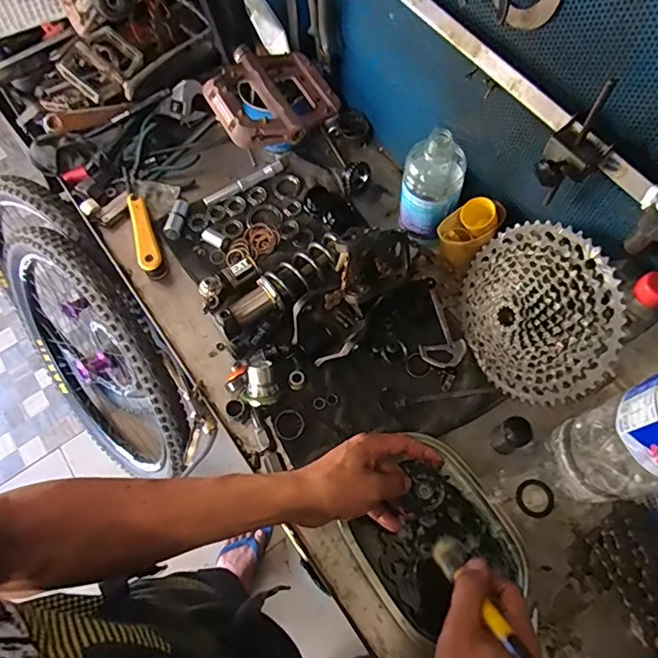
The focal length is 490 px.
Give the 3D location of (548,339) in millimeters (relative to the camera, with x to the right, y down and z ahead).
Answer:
(228, 11, 512)

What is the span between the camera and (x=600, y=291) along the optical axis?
1.573 ft

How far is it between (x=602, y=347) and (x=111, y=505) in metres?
0.466

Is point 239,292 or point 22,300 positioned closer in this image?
point 239,292

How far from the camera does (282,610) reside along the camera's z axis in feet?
4.081

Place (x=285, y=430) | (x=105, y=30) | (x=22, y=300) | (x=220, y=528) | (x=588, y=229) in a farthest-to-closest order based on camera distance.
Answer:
(x=22, y=300)
(x=105, y=30)
(x=285, y=430)
(x=588, y=229)
(x=220, y=528)

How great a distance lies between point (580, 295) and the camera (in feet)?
1.605

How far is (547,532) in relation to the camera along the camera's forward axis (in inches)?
21.47

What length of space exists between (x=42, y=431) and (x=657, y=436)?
156.7 cm

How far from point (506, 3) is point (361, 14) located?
273mm

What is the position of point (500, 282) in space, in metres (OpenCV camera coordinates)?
(0.193, -0.052, 0.554)

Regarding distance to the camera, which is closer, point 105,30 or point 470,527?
point 470,527

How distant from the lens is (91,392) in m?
1.398

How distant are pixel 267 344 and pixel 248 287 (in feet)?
0.255

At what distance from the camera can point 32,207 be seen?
3.352 feet

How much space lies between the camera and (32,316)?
1.288 m

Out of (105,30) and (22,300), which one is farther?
(22,300)

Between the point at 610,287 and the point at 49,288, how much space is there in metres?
1.341

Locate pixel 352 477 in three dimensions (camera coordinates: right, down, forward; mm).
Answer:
(21, 135, 445)

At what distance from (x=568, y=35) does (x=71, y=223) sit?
3.080ft

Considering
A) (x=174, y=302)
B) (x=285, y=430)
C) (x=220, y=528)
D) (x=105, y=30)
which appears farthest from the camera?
(x=105, y=30)

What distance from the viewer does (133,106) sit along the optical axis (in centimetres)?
74.1

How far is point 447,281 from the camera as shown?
25.62 inches
